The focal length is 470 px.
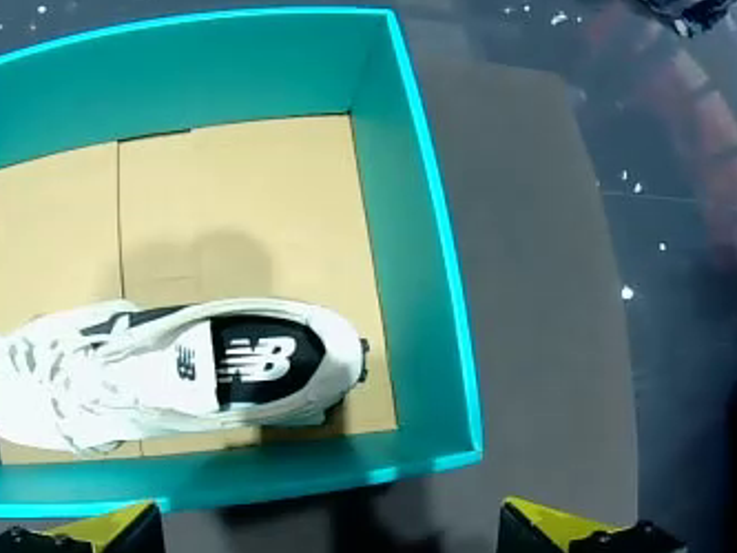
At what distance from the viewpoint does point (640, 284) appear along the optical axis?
1.668 feet

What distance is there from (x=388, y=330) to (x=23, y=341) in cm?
27.9

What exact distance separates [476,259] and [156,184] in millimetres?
294

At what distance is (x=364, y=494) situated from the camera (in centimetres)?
35.7

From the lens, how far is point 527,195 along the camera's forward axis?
46.4cm

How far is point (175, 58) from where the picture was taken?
0.961 ft

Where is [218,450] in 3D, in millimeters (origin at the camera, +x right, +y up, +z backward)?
(-115, -132, -329)

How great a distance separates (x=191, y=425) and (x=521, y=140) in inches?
16.75

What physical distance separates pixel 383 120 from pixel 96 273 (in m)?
0.26

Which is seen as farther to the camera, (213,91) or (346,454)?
(213,91)

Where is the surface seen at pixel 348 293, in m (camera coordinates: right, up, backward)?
(-0.016, -0.013, -0.386)

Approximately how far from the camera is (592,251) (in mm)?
472

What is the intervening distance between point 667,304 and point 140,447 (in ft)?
1.99

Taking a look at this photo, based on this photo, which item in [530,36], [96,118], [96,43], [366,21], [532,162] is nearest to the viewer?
[96,43]

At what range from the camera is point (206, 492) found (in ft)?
0.70

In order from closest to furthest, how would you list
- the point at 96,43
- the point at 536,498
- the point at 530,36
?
the point at 96,43 → the point at 536,498 → the point at 530,36

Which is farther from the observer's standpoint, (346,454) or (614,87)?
(614,87)

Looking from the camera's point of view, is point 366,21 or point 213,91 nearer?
point 366,21

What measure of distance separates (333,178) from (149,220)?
0.526ft

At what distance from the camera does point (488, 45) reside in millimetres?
527

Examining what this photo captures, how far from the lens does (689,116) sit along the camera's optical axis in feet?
1.99

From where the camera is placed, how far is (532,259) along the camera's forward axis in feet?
1.47

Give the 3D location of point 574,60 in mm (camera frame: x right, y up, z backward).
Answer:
(284, 305, -557)
